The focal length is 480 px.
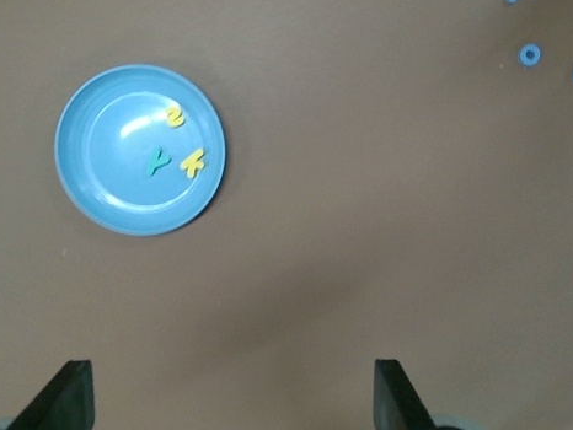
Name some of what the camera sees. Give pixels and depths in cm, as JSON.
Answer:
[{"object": "blue plate", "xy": [102, 172], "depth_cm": 56.0}]

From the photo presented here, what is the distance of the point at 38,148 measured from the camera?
1.828 feet

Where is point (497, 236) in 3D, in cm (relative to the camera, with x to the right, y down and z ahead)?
(26.7, 2.7, 61.7)

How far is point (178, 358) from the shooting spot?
0.61m

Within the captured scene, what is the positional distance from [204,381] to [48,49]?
17.84 inches

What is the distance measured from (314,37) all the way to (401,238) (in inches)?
10.66

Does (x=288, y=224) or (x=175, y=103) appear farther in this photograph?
(x=288, y=224)

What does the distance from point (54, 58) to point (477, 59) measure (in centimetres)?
51.0

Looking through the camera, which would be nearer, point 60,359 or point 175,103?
point 175,103

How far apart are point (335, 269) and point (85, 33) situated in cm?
41.6

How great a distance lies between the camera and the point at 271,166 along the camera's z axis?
582 mm

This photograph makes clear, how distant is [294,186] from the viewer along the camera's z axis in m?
0.59

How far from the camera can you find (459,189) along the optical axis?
60.4 centimetres

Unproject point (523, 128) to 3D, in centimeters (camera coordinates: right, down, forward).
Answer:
(29.4, -10.8, 59.8)

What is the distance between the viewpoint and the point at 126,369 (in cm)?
61.0

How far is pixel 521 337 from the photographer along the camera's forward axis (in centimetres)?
64.2

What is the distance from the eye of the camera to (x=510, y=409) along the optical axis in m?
0.66

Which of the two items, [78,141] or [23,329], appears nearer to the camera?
[78,141]
